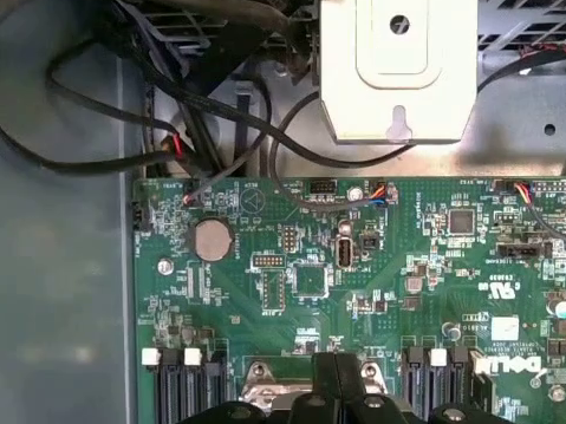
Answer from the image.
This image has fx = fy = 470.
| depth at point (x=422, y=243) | 226 mm |
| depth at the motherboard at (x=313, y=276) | 231 mm |
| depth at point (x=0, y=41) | 143 mm |
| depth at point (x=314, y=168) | 241 mm |
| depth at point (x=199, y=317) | 236 mm |
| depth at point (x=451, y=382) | 223 mm |
